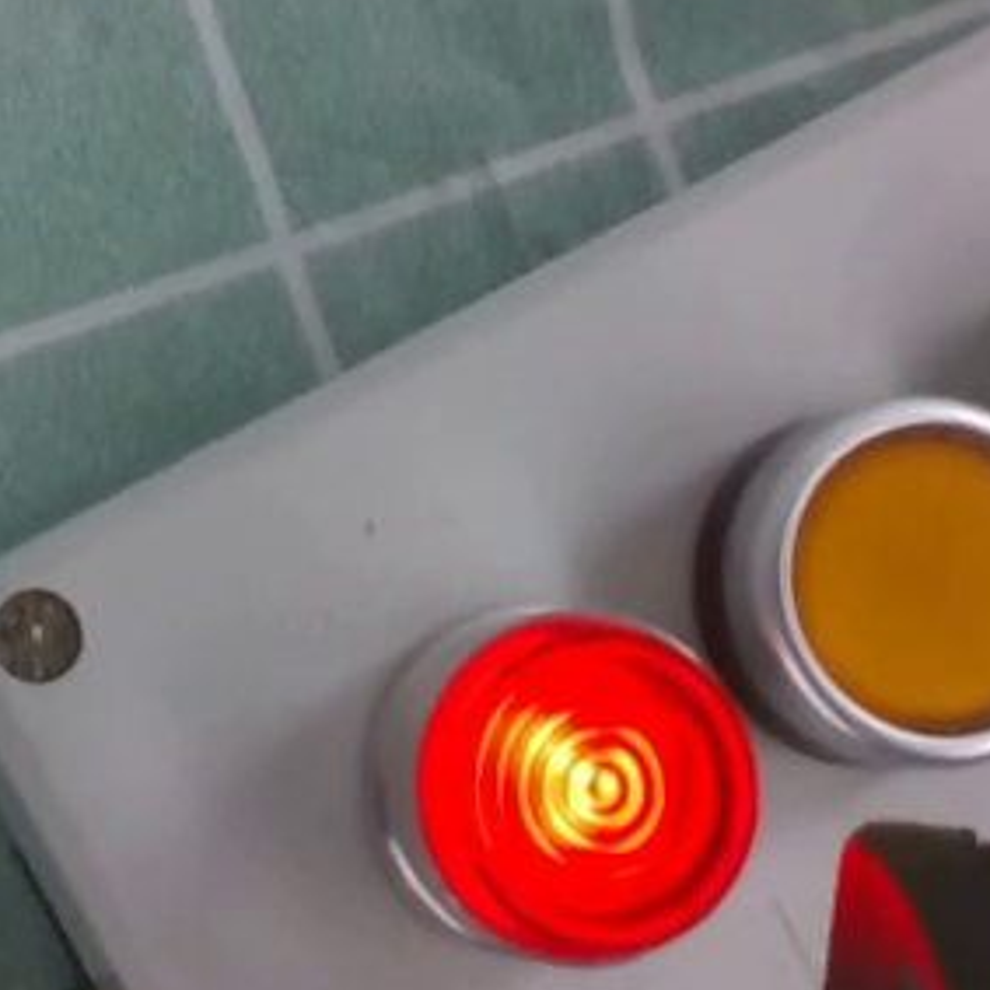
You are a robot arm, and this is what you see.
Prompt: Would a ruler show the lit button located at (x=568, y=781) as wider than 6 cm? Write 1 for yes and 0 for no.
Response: 0

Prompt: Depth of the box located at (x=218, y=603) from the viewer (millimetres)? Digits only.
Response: 164

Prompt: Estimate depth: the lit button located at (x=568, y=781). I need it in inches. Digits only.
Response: 5.9

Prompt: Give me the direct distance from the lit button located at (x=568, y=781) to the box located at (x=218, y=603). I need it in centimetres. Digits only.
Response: 3.1

